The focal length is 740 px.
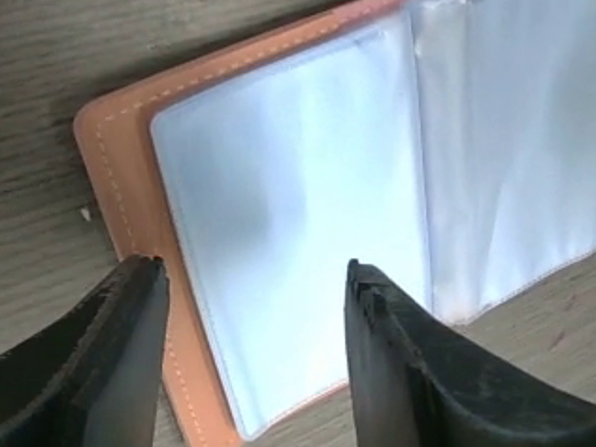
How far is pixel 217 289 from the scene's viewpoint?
16.8 centimetres

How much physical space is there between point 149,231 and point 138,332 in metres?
0.047

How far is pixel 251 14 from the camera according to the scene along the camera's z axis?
0.486 feet

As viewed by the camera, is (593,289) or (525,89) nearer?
(525,89)

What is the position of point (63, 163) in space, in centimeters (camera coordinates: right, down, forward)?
(-4.6, -1.2, 14.2)

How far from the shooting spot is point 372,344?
0.345ft

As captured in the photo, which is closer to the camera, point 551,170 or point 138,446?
point 138,446

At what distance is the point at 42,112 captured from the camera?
135 mm

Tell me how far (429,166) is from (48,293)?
0.311 feet

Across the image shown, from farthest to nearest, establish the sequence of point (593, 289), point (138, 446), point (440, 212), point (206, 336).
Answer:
1. point (593, 289)
2. point (440, 212)
3. point (206, 336)
4. point (138, 446)

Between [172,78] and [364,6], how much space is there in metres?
0.046

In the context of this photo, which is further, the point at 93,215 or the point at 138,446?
the point at 93,215

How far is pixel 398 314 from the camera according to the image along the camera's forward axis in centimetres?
11.1

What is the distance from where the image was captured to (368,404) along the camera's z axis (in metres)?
0.108

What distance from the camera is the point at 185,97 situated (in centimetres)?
14.6

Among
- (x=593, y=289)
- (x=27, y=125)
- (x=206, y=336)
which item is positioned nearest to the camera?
(x=27, y=125)

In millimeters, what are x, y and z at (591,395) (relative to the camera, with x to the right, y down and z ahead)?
(114, 67, 295)

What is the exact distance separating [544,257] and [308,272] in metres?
0.082

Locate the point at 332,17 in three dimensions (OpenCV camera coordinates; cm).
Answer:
(0.7, -4.4, 15.6)

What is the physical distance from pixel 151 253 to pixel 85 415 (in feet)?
0.268

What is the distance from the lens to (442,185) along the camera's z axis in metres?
0.190

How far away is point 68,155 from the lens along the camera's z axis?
5.59 inches

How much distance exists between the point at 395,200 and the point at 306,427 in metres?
0.075
